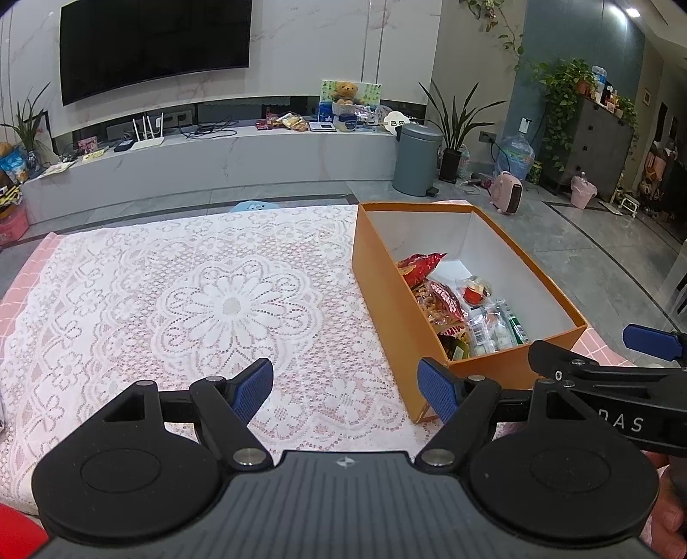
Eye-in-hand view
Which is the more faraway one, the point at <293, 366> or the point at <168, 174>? The more distant is the point at <168, 174>.
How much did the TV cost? The photo doesn't show the TV's price, so I can't tell.
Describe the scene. A dark two-jawed gripper with blue pads is held over a surface covered by a white lace cloth, where an open orange box holds some packaged items. Behind it is a living area with a wall-mounted TV, a long low ledge with assorted things on it, and several green plants. The floor is grey tile, and a grey bin stands near the ledge.
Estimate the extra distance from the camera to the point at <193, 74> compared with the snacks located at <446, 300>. Estimated 1.0 m.
